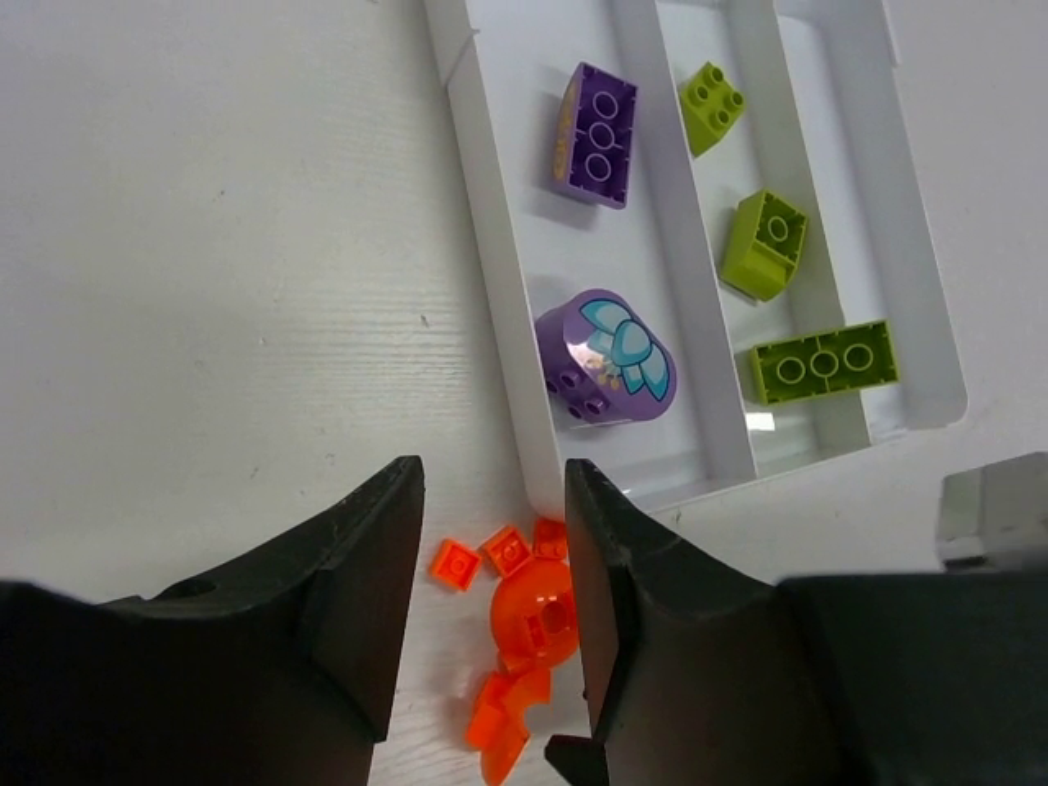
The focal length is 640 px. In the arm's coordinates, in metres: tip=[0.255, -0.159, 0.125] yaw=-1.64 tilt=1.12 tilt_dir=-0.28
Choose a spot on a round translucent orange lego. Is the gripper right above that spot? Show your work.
Round translucent orange lego: pixel (533, 605)
Going straight down, the gripper lands at: (397, 494)
Error right in the picture ≈ 0.056 m
Error up in the picture ≈ -0.045 m
Picture right, in the arm's axes = (cos(yaw), sin(yaw)) = (cos(-1.64), sin(-1.64)) = (-0.069, -0.998)
Picture up, in the arm's axes = (-sin(yaw), cos(yaw)) = (0.998, -0.069)
Move = error right · picture right + error up · picture up = 0.056 · (-0.069, -0.998) + (-0.045) · (0.998, -0.069) = (-0.049, -0.053) m
Goal = tip + move = (0.255, -0.159) + (-0.049, -0.053) = (0.206, -0.212) m
Length of the move = √((-0.049)² + (-0.053)²) = 0.072 m
Lined up (within 0.02 m)? 0.072 ≥ 0.02, so no
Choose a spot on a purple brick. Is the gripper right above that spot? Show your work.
Purple brick: pixel (598, 107)
Going straight down, the gripper lands at: (397, 494)
Error right in the picture ≈ 0.086 m
Error up in the picture ≈ 0.182 m
Picture right, in the arm's axes = (cos(yaw), sin(yaw)) = (cos(-1.64), sin(-1.64)) = (-0.069, -0.998)
Picture up, in the arm's axes = (-sin(yaw), cos(yaw)) = (0.998, -0.069)
Move = error right · picture right + error up · picture up = 0.086 · (-0.069, -0.998) + 0.182 · (0.998, -0.069) = (0.176, -0.098) m
Goal = tip + move = (0.255, -0.159) + (0.176, -0.098) = (0.431, -0.257) m
Length of the move = √(0.176² + (-0.098)²) = 0.201 m
Lined up (within 0.02 m)? 0.201 ≥ 0.02, so no
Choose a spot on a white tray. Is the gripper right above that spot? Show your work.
White tray: pixel (821, 131)
Going straight down, the gripper lands at: (397, 494)
Error right in the picture ≈ 0.248 m
Error up in the picture ≈ 0.220 m
Picture right, in the arm's axes = (cos(yaw), sin(yaw)) = (cos(-1.64), sin(-1.64)) = (-0.069, -0.998)
Picture up, in the arm's axes = (-sin(yaw), cos(yaw)) = (0.998, -0.069)
Move = error right · picture right + error up · picture up = 0.248 · (-0.069, -0.998) + 0.220 · (0.998, -0.069) = (0.202, -0.263) m
Goal = tip + move = (0.255, -0.159) + (0.202, -0.263) = (0.457, -0.422) m
Length of the move = √(0.202² + (-0.263)²) = 0.332 m
Lined up (within 0.02 m)? 0.332 ≥ 0.02, so no
